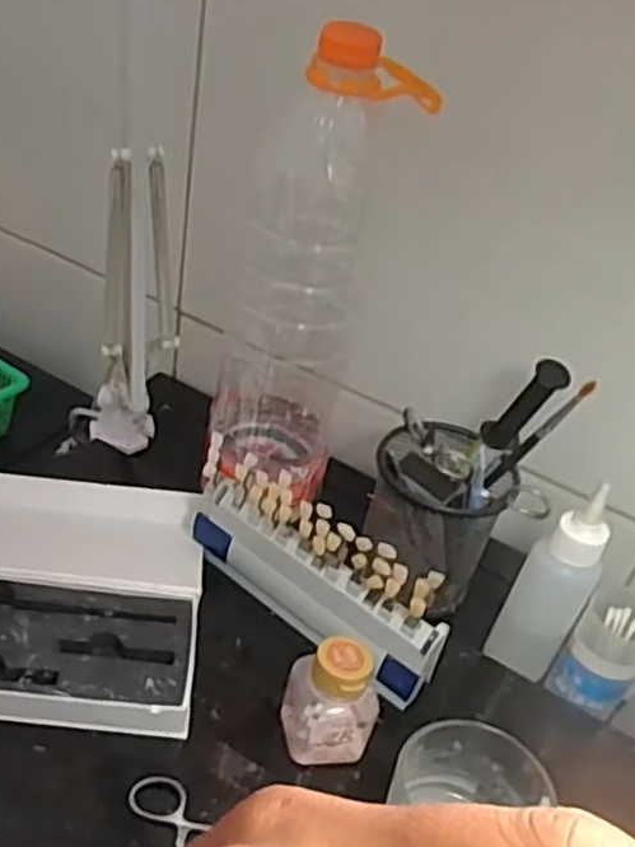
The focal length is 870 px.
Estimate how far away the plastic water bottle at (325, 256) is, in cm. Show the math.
Opposite edges: (379, 32), (239, 476)
Physical size ~ 29.7 cm
Apparent size = sqrt((379 - 239)**2 + (476 - 32)**2) = 466 px
Distance from the camera = focal length * physical size / apparent size = 870 * 29.7 / 466 = 55.4 cm
